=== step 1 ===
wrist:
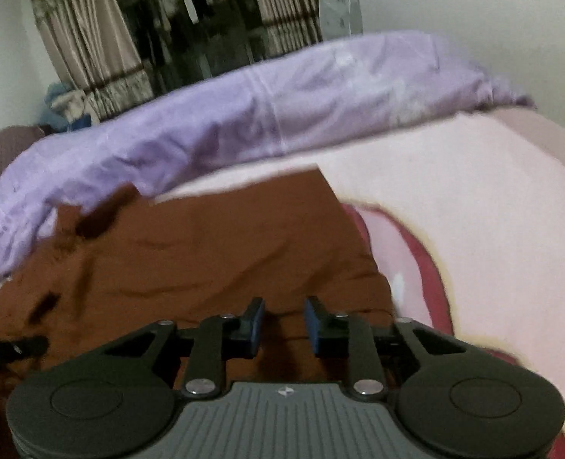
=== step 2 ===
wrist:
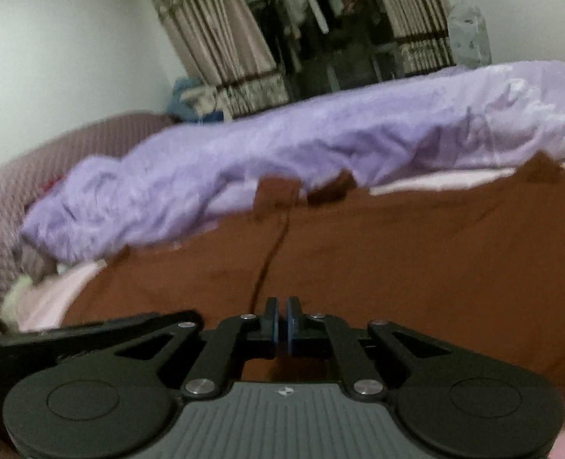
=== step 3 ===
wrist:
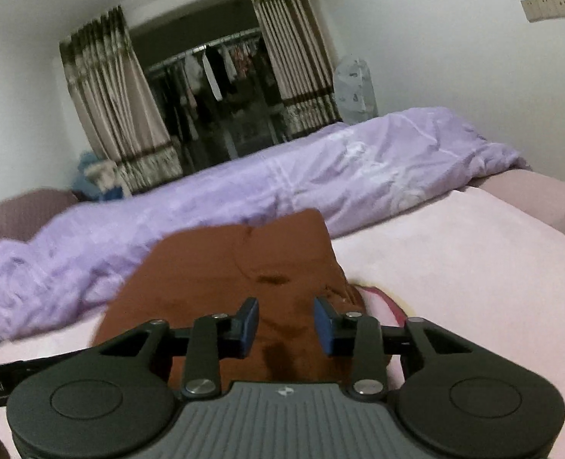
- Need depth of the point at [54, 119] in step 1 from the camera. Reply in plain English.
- Looking through the camera, the point at [54, 119] in step 1 is about 66.4 in away.
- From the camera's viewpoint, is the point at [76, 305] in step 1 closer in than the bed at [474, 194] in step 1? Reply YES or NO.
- YES
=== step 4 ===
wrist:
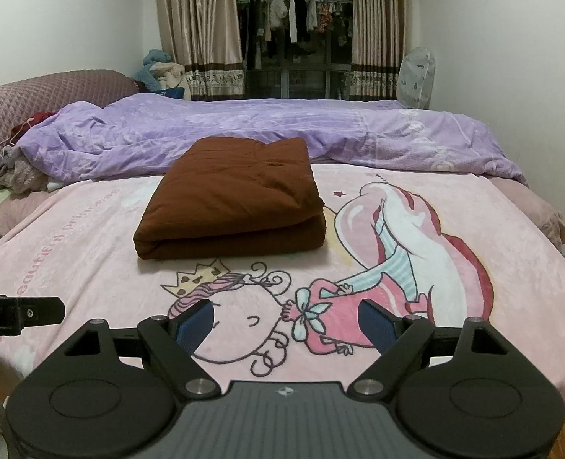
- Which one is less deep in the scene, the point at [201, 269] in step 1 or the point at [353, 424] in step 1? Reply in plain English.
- Between the point at [201, 269] in step 1 and the point at [353, 424] in step 1, the one closer to the camera is the point at [353, 424] in step 1.
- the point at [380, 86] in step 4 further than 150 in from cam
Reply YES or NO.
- NO
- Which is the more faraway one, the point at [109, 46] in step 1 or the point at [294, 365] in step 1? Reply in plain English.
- Comparing the point at [109, 46] in step 1 with the point at [294, 365] in step 1, the object at greater depth is the point at [109, 46] in step 1.
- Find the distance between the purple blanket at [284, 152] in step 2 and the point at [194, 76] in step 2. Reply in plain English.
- A straight line from the purple blanket at [284, 152] in step 2 to the point at [194, 76] in step 2 would be 99.0 in long.
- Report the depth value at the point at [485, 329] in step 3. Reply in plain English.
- The camera is separated from the point at [485, 329] in step 3 by 8.0 in.
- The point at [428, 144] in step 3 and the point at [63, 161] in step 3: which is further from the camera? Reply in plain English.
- Measured from the camera, the farther of the point at [428, 144] in step 3 and the point at [63, 161] in step 3 is the point at [63, 161] in step 3.
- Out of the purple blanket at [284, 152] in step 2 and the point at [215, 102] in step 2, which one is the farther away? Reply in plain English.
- Looking at the purple blanket at [284, 152] in step 2 and the point at [215, 102] in step 2, the one further back is the point at [215, 102] in step 2.
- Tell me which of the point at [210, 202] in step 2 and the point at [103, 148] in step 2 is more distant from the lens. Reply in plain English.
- Comparing how far the point at [210, 202] in step 2 and the point at [103, 148] in step 2 are from the camera, the farther is the point at [103, 148] in step 2.
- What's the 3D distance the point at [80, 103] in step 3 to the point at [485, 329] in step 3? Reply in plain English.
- The point at [80, 103] in step 3 and the point at [485, 329] in step 3 sit about 128.6 in from each other.
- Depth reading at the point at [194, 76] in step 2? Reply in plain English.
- The point at [194, 76] in step 2 sits 95.1 in from the camera.
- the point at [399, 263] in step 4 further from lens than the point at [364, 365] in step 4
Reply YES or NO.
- YES
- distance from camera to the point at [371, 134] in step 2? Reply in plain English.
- Looking through the camera, the point at [371, 134] in step 2 is about 16.7 in away.
